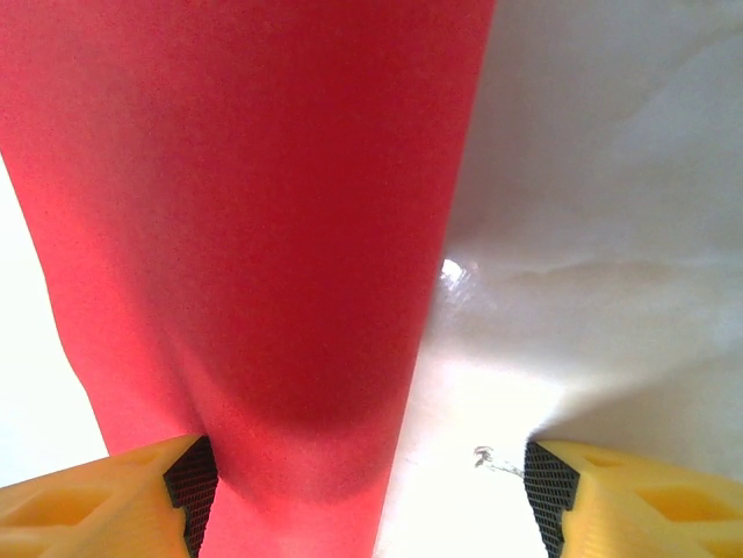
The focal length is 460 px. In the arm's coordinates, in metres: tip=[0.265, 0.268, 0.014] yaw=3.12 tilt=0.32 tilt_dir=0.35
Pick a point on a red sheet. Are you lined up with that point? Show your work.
Red sheet: pixel (233, 169)
Spot straight below the gripper: (374, 456)
Offset right in the image: about -0.020 m
Offset up in the image: about 0.059 m
Image right, in the arm's axes = (cos(yaw), sin(yaw)) = (cos(3.12), sin(3.12)) = (-1.000, 0.022)
Image up, in the arm's axes = (-sin(yaw), cos(yaw)) = (-0.022, -1.000)
Move = offset right * image right + offset up * image up = -0.020 * (-1.000, 0.022) + 0.059 * (-0.022, -1.000) = (0.019, -0.059) m
Goal = tip + move = (0.265, 0.268) + (0.019, -0.059) = (0.284, 0.209) m
Distance to move = sqrt(0.019^2 + (-0.059)^2) = 0.062 m
Lined up (within 0.02 m)? 0.062 >= 0.02, so no
